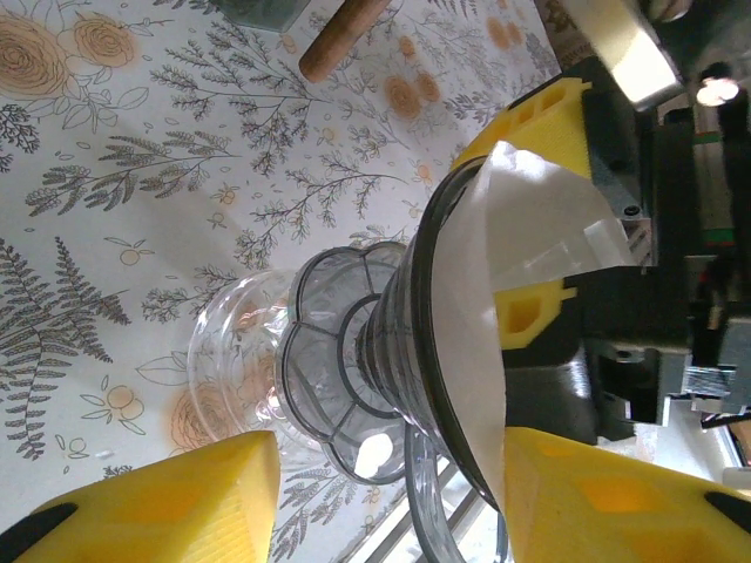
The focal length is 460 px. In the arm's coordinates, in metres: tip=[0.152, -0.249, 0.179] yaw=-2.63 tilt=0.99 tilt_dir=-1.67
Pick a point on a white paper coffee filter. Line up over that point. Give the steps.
White paper coffee filter: at (530, 222)
Going straight down, the gripper lands at: (159, 437)
Error right in the image ~ 0.062 m
Error up in the image ~ 0.068 m
Image right, in the arm's axes = (cos(yaw), sin(yaw)) = (cos(-2.63), sin(-2.63)) = (-0.872, -0.490)
Image up, in the arm's axes = (-sin(yaw), cos(yaw)) = (0.490, -0.872)
Move = error right * image right + error up * image up = 0.062 * (-0.872, -0.490) + 0.068 * (0.490, -0.872) = (-0.021, -0.090) m
Goal = tip + move = (0.152, -0.249) + (-0.021, -0.090) = (0.131, -0.339) m
Distance to move = sqrt((-0.021)**2 + (-0.090)**2) = 0.092 m
Lined up before moving (within 0.02 m)? 0.092 >= 0.02, so no
